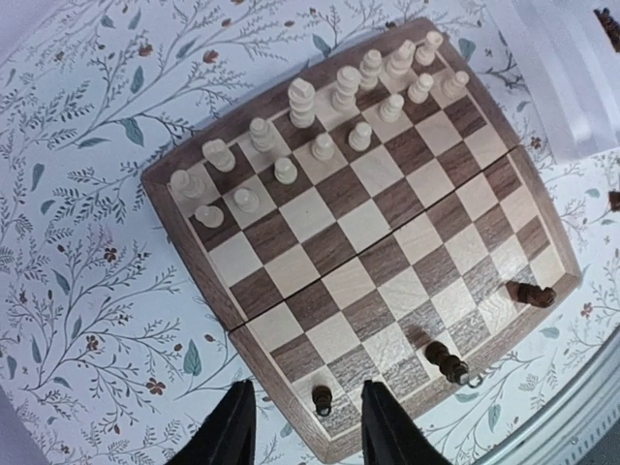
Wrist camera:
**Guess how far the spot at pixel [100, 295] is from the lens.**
~0.259 m.

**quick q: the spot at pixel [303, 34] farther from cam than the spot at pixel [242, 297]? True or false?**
True.

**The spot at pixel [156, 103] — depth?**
~0.267 m.

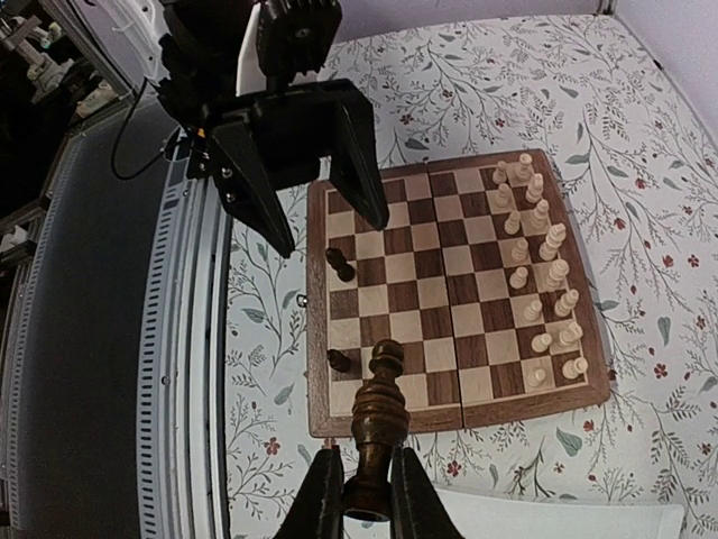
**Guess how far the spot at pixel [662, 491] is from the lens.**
~0.251 m.

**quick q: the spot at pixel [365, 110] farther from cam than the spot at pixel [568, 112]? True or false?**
False.

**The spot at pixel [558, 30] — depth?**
~0.516 m.

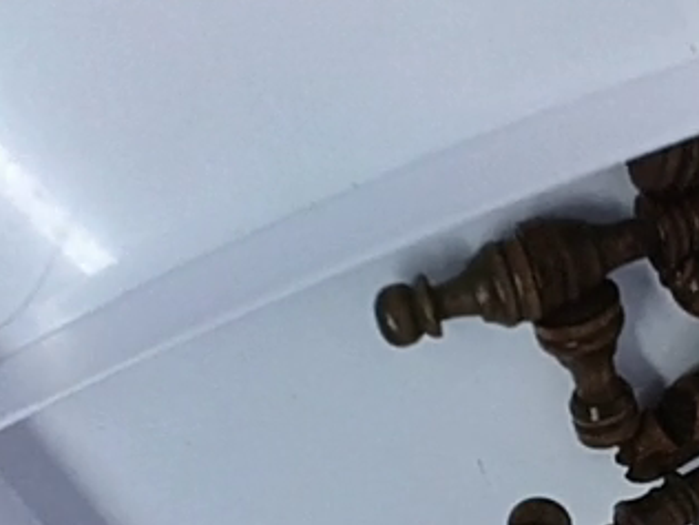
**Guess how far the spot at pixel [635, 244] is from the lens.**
~0.122 m.

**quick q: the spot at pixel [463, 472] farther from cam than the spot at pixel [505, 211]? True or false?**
True.

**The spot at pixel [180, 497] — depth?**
~0.156 m.

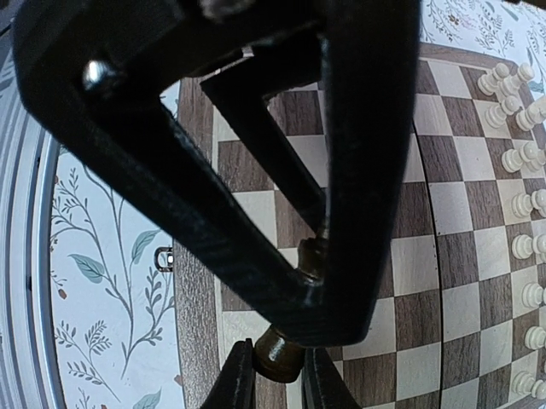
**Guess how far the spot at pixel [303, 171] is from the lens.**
~0.097 m.

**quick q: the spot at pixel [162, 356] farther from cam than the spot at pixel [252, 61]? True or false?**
True.

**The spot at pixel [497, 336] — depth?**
~0.130 m.

